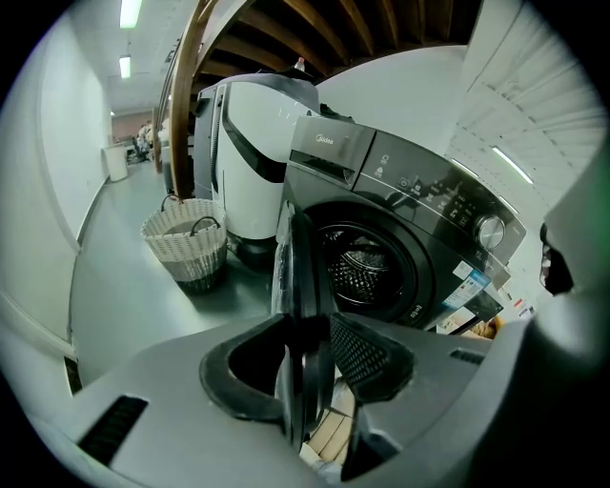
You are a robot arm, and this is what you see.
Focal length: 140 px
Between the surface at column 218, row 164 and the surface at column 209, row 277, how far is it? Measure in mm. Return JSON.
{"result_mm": 584}
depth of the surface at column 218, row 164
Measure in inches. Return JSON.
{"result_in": 23.3}
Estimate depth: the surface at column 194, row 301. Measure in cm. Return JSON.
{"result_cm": 65.7}
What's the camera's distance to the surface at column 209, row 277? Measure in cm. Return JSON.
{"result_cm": 67.0}
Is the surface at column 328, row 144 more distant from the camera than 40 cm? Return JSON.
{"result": false}
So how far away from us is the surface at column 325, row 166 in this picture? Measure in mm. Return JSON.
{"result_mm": 301}
